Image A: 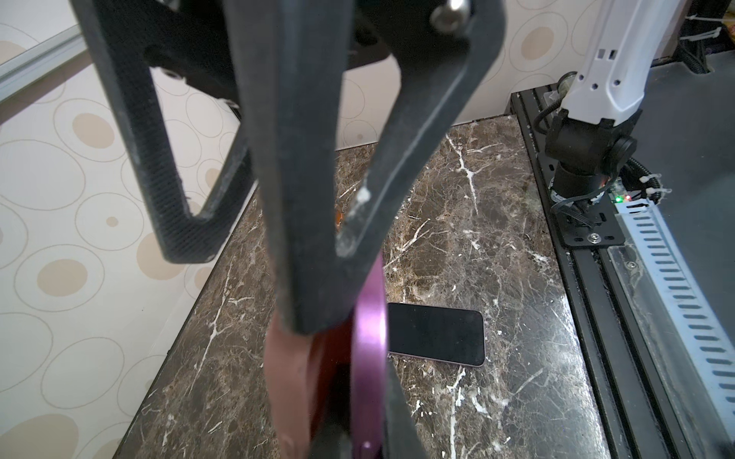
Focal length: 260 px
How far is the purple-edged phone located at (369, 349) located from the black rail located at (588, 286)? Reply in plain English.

Roughly 42 cm.

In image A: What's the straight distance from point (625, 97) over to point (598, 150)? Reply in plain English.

6 cm

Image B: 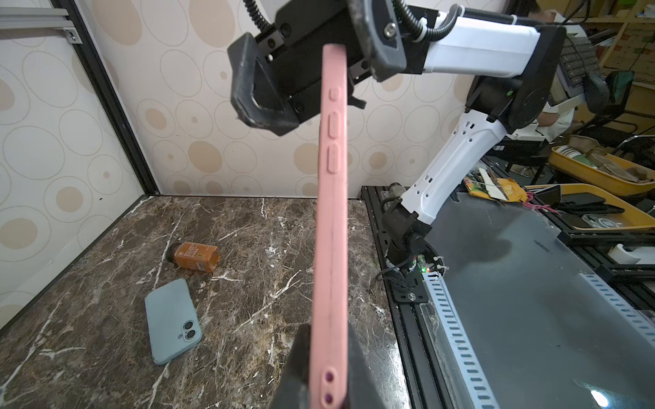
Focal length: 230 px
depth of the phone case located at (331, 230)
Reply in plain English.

Estimated at 7 cm.

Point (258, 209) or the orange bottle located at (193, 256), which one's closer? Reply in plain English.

Should be the orange bottle located at (193, 256).

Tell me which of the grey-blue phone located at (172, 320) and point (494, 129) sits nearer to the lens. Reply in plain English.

That would be point (494, 129).

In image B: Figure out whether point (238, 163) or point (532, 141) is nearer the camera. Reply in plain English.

Point (238, 163) is in front.

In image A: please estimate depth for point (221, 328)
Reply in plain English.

Close to 52 cm.

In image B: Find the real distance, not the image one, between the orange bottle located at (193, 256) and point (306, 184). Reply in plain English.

Looks like 41 cm.

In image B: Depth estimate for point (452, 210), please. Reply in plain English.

The depth is 70 cm.

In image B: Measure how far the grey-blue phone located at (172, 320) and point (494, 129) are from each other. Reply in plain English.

Approximately 63 cm.

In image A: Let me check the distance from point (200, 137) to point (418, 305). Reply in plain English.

Roughly 67 cm in a straight line.

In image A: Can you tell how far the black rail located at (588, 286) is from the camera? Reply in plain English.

Estimated at 34 cm.

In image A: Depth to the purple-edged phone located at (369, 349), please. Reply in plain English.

5 cm or so.

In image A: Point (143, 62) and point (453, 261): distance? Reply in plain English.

Best guess: 43 cm.

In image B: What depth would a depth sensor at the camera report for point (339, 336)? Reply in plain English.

It's about 7 cm away.

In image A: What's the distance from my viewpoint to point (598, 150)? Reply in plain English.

I'd estimate 31 cm.

